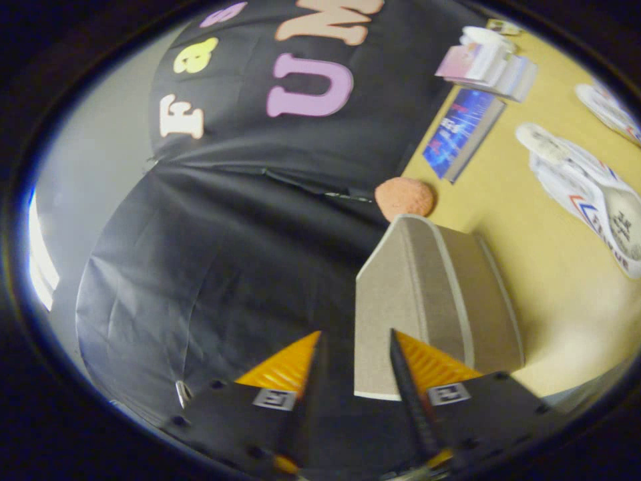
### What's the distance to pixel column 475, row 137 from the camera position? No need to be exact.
Close to 0.31 m.

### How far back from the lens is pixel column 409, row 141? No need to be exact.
I'd estimate 0.71 m.

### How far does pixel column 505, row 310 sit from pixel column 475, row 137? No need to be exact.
I'd say 0.38 m.

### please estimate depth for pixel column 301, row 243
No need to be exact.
0.78 m, roughly.

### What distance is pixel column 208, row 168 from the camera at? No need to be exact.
0.94 m.

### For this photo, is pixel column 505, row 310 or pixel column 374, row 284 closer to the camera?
Pixel column 505, row 310 is in front.

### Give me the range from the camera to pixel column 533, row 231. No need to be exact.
It's about 0.19 m away.

